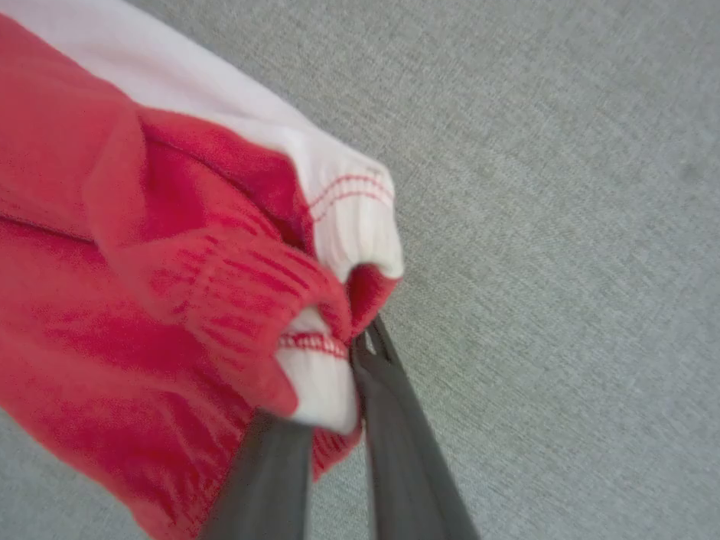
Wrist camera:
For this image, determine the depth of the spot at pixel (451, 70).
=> 12.8 cm
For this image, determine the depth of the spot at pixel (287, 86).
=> 12.1 cm
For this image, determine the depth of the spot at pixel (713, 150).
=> 14.3 cm
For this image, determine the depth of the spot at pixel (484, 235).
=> 13.1 cm
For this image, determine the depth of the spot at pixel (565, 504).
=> 14.3 cm
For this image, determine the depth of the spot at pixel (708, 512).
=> 15.3 cm
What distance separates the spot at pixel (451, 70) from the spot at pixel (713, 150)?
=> 10.1 cm
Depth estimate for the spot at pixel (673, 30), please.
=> 14.0 cm
